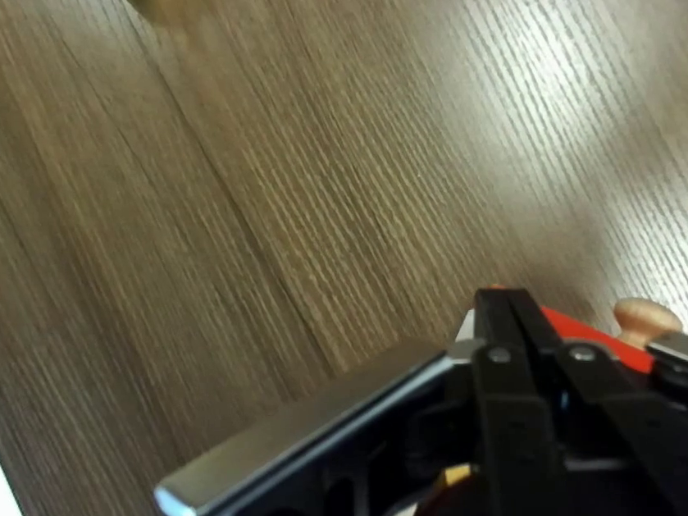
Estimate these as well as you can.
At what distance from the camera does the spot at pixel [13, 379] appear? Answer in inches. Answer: I'd estimate 12.5 inches.
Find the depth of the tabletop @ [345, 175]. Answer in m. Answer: Approximately 0.288 meters.
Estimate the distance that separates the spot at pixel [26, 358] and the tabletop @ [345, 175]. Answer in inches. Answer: Straight line: 7.2 inches.
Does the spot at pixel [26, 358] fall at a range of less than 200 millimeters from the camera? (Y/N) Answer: N
